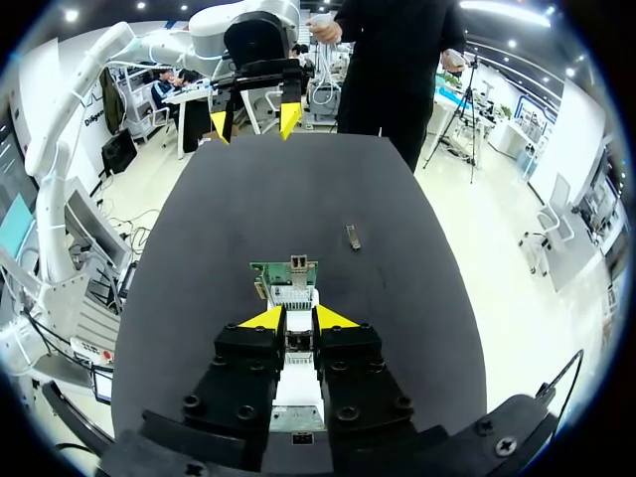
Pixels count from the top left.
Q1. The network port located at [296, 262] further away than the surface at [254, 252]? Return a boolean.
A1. false

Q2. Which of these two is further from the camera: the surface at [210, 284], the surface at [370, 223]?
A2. That would be the surface at [370, 223].

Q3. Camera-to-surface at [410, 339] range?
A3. Estimated at 268mm.

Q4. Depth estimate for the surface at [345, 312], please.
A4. The camera is 303mm from the surface at [345, 312].

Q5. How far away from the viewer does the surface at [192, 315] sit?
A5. Depth: 293mm.

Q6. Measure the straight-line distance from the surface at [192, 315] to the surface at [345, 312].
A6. ~250mm

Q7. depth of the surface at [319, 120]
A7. I'd say 2355mm.

